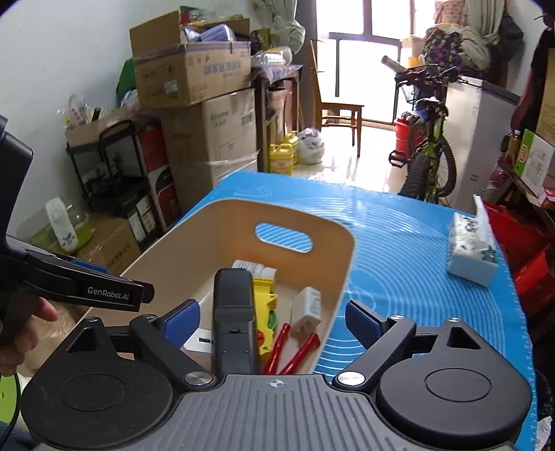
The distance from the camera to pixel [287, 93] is 64.1 inches.
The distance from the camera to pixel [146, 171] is 40.3 inches.
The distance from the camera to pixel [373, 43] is 83.9 inches.
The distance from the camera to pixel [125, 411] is 1.6 inches.
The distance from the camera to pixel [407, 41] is 69.3 inches.
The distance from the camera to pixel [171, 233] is 11.4 inches.
